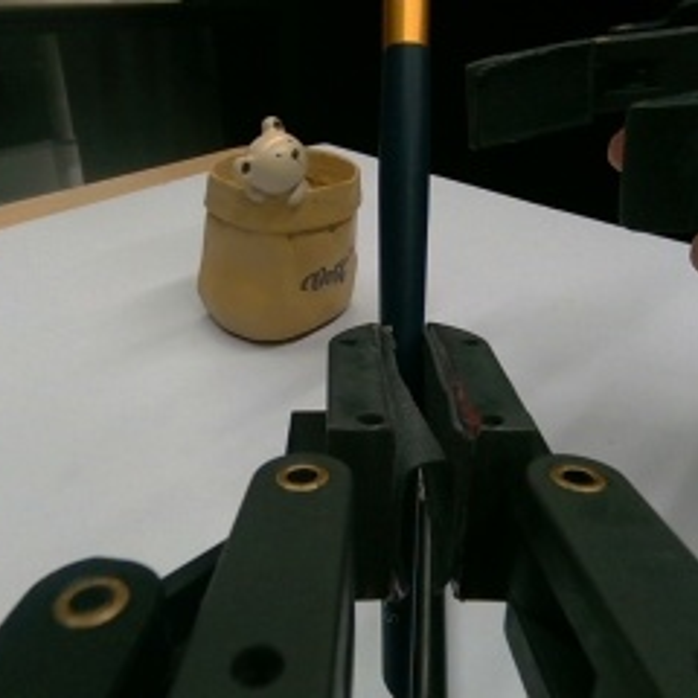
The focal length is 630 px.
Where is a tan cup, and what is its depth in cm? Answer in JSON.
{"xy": [277, 266], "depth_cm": 29.6}
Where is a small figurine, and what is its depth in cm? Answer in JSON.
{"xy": [269, 167], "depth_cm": 26.4}
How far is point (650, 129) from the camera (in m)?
0.12
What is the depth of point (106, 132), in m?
1.70
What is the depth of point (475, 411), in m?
0.08
